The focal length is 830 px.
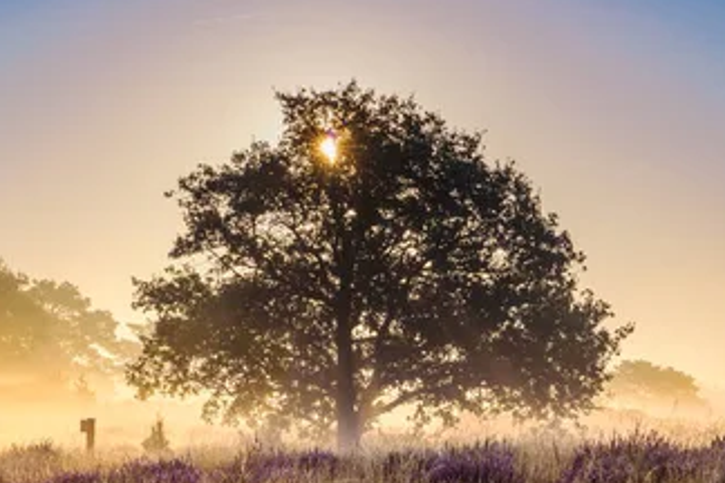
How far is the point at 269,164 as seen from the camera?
22653 millimetres

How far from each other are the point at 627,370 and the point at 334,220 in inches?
1995

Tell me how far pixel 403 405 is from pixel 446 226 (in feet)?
18.1

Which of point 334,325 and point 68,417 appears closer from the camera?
point 334,325

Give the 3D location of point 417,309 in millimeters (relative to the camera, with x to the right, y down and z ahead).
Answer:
(1459, 1840, 22214)

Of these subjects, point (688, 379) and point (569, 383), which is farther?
point (688, 379)

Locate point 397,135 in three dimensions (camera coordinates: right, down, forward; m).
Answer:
(0.93, -2.86, 22.84)

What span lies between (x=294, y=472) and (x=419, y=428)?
1286 cm

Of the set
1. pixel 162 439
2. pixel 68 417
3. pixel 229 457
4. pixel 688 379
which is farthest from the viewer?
pixel 688 379

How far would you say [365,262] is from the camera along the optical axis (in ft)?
72.1

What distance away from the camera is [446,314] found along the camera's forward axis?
71.6ft

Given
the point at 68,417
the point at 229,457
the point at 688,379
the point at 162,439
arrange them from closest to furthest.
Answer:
the point at 229,457 → the point at 162,439 → the point at 68,417 → the point at 688,379

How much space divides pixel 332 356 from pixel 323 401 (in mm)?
1429

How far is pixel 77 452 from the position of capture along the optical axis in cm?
1678

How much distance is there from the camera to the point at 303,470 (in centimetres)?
1067

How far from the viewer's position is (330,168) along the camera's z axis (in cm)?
2233

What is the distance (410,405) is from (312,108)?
894cm

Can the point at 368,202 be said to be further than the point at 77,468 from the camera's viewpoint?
Yes

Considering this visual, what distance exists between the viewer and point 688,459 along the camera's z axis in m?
9.24

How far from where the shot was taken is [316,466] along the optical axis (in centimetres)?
1110

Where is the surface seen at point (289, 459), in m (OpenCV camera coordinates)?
(-1.05, 3.16, 11.80)

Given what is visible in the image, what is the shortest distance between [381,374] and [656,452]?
13679 mm

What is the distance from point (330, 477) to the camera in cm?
1007
